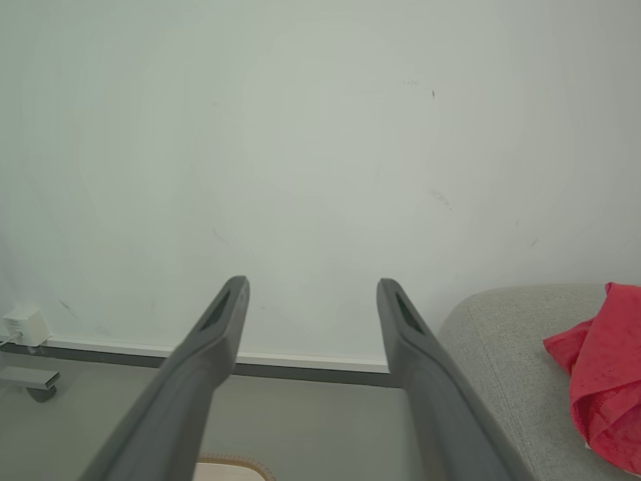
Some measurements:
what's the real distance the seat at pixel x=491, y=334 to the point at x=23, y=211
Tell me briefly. ~98.6 centimetres
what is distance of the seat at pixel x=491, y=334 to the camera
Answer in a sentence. The depth is 37.9 centimetres.
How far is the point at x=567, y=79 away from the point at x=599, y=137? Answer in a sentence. I get 10.4 centimetres.
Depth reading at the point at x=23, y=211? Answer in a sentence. The point at x=23, y=211 sits about 73.3 centimetres away.
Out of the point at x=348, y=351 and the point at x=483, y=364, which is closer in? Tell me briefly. the point at x=483, y=364
